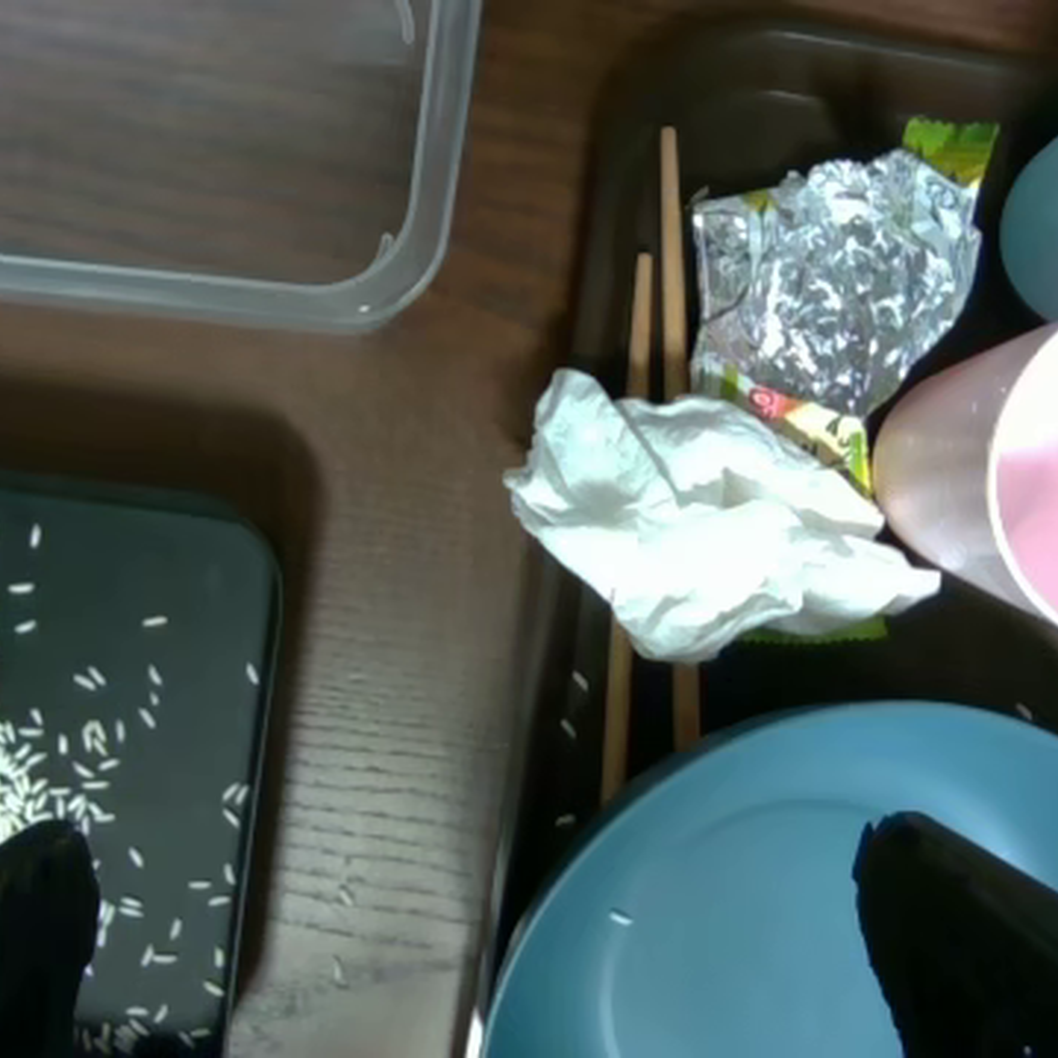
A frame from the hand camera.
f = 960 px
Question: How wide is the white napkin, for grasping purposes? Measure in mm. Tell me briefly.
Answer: About 62 mm, judging by the image.

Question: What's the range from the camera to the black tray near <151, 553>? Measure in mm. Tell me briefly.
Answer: Maybe 276 mm.

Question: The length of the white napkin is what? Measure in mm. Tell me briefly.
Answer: 99 mm end to end.

